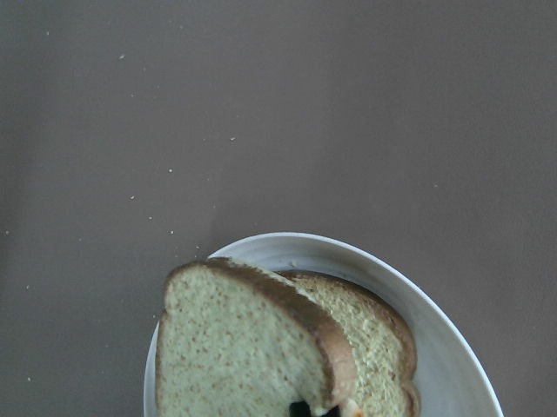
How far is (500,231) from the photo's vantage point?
0.189 meters

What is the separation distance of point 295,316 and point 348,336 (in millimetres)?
63

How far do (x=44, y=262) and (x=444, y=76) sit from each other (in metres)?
0.354

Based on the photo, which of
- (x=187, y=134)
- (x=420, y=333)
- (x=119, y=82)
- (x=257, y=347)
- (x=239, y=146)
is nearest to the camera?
(x=257, y=347)

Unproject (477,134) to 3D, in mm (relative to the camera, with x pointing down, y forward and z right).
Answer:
(-36, 196, 96)

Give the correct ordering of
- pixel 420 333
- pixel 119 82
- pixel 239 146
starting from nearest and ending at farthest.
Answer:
1. pixel 420 333
2. pixel 239 146
3. pixel 119 82

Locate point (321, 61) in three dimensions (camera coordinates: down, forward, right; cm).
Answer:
(-8.7, 23.9, 2.5)

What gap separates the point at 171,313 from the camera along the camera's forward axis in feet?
0.595

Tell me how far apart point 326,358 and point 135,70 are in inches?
10.66

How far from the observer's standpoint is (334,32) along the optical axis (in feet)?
0.772

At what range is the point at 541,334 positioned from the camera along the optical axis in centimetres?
17.9

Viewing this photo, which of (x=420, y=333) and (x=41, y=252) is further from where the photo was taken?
(x=41, y=252)

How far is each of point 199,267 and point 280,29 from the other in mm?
163

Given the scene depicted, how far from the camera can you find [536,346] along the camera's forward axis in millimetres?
180

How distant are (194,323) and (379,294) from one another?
0.310 ft

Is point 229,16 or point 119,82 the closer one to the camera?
point 229,16

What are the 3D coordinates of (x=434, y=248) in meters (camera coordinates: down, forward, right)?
(0.021, 0.203, 0.078)

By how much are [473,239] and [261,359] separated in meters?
0.117

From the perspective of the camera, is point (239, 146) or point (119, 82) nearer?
point (239, 146)

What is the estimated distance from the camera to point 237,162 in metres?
0.264

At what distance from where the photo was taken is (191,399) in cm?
17.1

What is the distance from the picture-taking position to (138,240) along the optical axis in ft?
0.999

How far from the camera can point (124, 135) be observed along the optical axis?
12.50 inches
